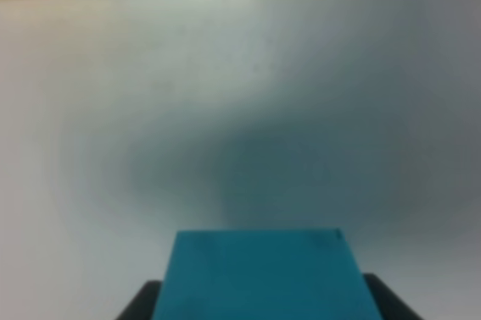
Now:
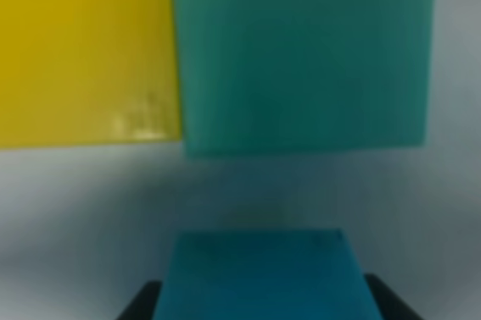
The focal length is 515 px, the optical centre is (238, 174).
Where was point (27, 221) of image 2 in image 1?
[5, 88]
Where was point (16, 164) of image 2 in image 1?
out of view
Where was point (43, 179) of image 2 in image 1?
[14, 53]
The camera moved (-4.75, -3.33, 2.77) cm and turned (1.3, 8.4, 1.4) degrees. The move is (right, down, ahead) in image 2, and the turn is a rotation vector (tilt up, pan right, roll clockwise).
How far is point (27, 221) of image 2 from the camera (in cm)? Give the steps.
Same point in image 1: (5, 88)
Lens distortion: small
Without the rotation = (5, 88) rotated by (-1.3, -8.4, -1.4) degrees = (-94, 100)
Disparity in x = -94 − 27 = -121 px
Pixels from centre = -94 − 238 = -332 px
Depth = (focal length × move right − pixels from centre × move ahead) / disparity = (515 × (-4.75) − (-332) × 2.77) / (-121) = (-2446.25 − (-919.64)) / (-121) = -1526.61 / (-121) = 12.6 cm
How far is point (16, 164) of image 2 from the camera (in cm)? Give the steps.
Same point in image 1: out of view, so can't triangulate
Depth ≈ 12.3 cm
